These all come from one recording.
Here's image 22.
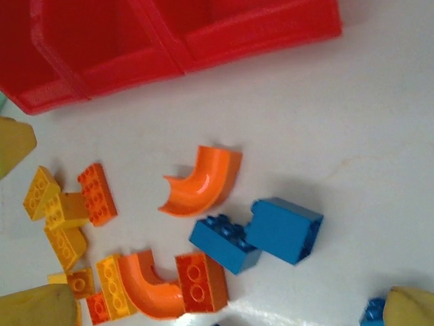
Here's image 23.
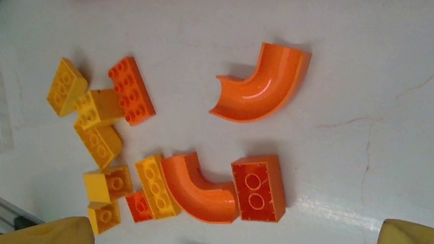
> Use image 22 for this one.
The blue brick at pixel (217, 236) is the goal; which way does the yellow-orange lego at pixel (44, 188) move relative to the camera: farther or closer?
Closer.
